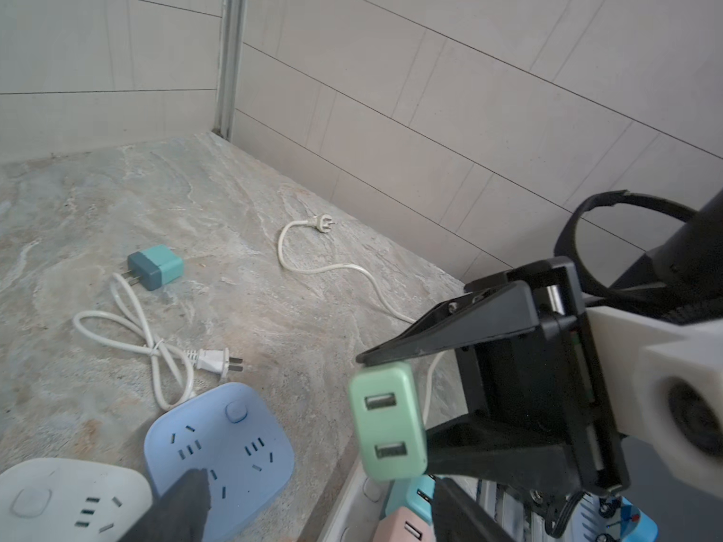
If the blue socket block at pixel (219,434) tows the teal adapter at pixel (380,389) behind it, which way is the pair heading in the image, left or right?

Left.

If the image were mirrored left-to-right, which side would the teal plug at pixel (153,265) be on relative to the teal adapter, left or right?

Right.

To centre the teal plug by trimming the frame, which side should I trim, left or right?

Right.

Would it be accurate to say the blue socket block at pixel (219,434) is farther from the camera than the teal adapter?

Yes.

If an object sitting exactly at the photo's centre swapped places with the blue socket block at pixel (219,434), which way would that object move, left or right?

Left.

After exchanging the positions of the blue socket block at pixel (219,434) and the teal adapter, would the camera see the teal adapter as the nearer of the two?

No.

